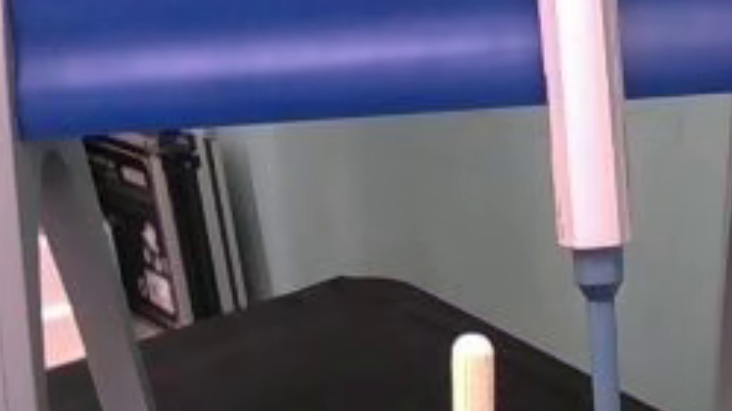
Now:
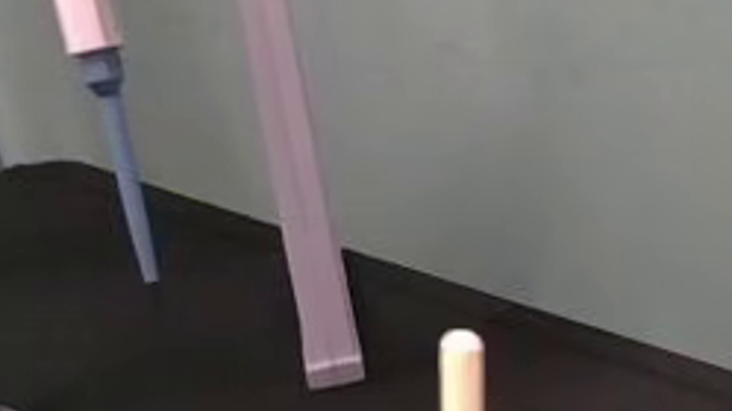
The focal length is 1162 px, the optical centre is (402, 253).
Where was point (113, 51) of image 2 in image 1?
[620, 248]
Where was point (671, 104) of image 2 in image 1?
out of view
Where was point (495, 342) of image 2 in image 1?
out of view
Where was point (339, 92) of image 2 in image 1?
[680, 228]
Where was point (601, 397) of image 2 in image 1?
out of view
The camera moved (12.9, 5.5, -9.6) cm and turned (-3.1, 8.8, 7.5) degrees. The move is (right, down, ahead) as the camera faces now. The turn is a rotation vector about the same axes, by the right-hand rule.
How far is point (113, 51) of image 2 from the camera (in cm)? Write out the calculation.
In image 1: (620, 248)
Lens distortion: small
Without the rotation = (620, 248) rotated by (3.1, -8.8, -7.5) degrees = (433, 169)
Parallax in x = 433 - 113 = 320 px
Pixels from centre = 433 - 402 = 31 px
Depth = (focal length · move right - pixels from centre · move ahead) / parallax = (1162 · 12.9 - 31 · (-9.6)) / 320 = (14989.8 - (-297.6)) / 320 = 15287.4 / 320 = 47.8 cm
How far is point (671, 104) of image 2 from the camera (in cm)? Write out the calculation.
In image 1: out of view, so can't triangulate
Estimated depth ≈ 80.0 cm
